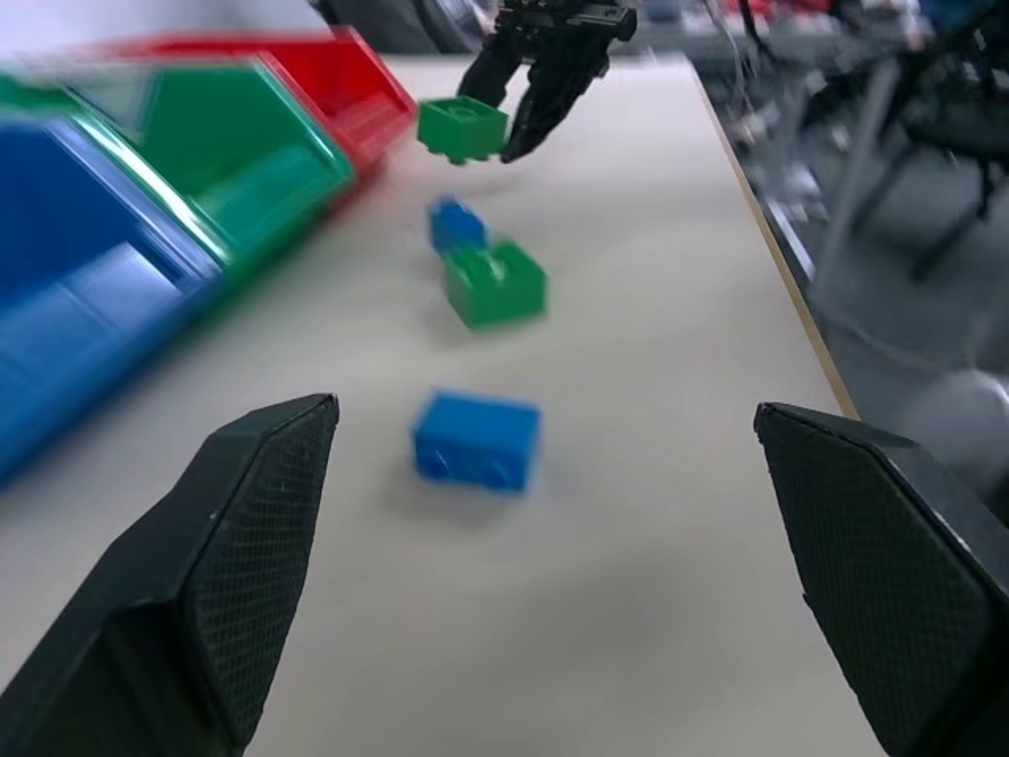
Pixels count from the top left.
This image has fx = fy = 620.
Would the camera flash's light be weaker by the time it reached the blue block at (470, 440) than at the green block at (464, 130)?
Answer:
No.
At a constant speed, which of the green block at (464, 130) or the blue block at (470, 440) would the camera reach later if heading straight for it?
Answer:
The green block.
